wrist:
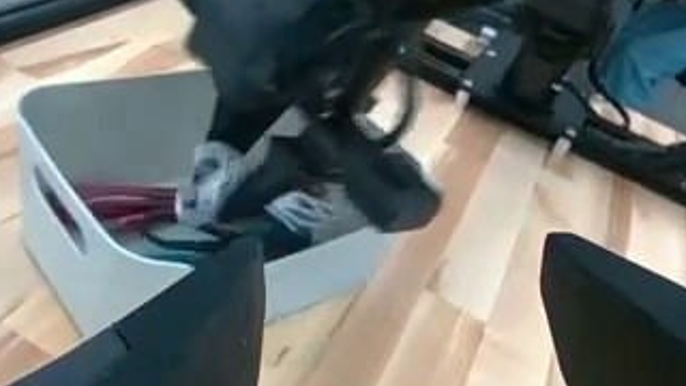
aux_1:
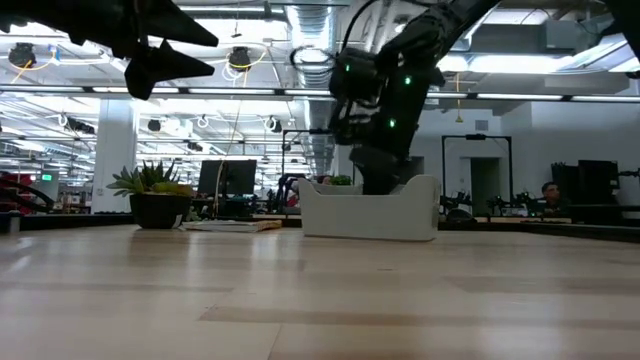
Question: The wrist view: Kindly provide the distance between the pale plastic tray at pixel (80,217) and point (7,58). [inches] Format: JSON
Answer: {"estimate_in": 10.8}

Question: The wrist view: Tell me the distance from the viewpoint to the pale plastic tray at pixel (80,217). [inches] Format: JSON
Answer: {"estimate_in": 11.5}

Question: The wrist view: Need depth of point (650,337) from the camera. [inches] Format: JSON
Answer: {"estimate_in": 3.0}

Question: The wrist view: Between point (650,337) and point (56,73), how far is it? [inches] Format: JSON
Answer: {"estimate_in": 19.9}

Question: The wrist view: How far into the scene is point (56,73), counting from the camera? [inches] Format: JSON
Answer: {"estimate_in": 20.0}

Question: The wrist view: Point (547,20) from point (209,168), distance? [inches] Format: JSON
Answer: {"estimate_in": 15.7}

